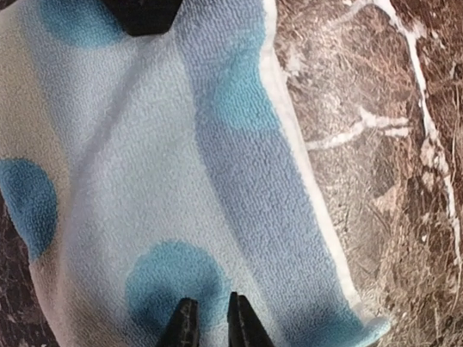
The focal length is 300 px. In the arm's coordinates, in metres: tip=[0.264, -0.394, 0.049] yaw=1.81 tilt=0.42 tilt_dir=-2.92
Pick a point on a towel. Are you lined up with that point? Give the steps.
Towel: at (156, 180)
Spot straight below the gripper: (213, 289)
Offset right in the image ≈ -0.020 m
Offset up in the image ≈ 0.043 m
Image right, in the arm's axes = (cos(yaw), sin(yaw)) = (cos(1.81), sin(1.81)) = (-0.237, 0.972)
Image up, in the arm's axes = (-sin(yaw), cos(yaw)) = (-0.972, -0.237)
Move = offset right × image right + offset up × image up = -0.020 × (-0.237, 0.972) + 0.043 × (-0.972, -0.237) = (-0.037, -0.030) m
Goal = tip + move = (0.264, -0.394) + (-0.037, -0.030) = (0.227, -0.424) m
Length of the move = √((-0.037)² + (-0.030)²) = 0.048 m
Lined up (within 0.02 m)? 0.048 ≥ 0.02, so no
